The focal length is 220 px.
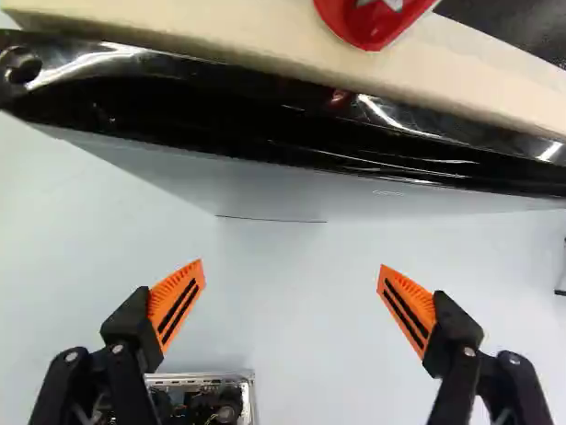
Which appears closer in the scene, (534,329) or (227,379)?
(227,379)

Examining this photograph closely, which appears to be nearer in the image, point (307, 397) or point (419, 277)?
point (307, 397)

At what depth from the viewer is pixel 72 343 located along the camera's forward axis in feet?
2.39

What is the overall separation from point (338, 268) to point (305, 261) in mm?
157

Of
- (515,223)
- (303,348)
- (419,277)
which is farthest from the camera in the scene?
(515,223)

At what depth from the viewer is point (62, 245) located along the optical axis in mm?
750

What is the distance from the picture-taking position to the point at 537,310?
1196 millimetres

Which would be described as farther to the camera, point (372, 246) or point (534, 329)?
point (534, 329)

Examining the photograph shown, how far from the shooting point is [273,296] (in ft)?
2.89

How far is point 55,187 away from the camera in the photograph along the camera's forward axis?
2.497 feet

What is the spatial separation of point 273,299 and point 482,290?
3.746 feet

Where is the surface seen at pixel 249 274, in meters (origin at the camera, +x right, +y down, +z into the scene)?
(-0.131, 0.247, 0.867)

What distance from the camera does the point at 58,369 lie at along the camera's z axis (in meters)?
0.09

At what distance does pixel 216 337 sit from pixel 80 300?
1.552ft

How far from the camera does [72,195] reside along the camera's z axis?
30.28 inches

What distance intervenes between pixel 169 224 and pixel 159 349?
0.78m

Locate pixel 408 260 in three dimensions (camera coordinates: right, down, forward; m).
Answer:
(0.604, 0.234, 1.027)

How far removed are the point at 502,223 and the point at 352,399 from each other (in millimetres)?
1239

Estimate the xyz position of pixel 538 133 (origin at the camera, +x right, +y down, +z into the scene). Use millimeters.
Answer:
(178, -55, 142)

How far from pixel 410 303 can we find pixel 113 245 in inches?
36.75

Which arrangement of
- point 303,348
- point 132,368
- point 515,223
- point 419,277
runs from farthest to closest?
point 515,223, point 419,277, point 303,348, point 132,368

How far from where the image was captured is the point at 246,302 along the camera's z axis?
2.809ft

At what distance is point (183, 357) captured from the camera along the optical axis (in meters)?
0.80
